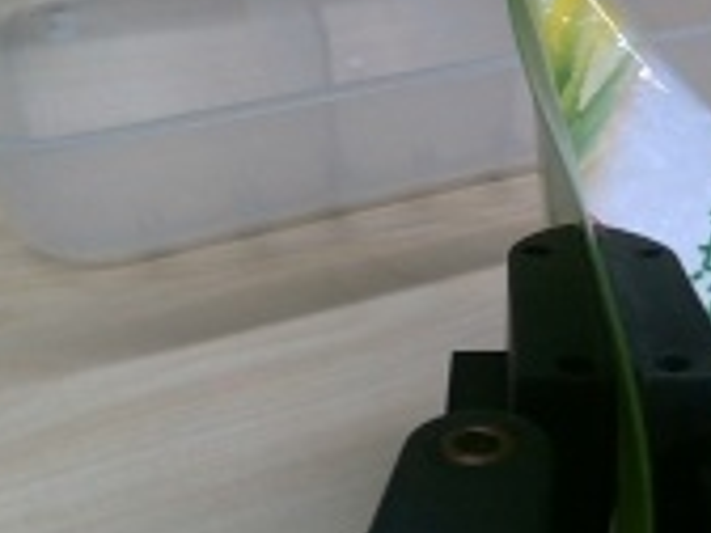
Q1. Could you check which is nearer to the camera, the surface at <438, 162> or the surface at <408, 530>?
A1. The surface at <408, 530>

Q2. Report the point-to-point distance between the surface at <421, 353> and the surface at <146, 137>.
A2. 83 mm

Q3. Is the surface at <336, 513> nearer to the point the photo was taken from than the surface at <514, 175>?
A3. Yes

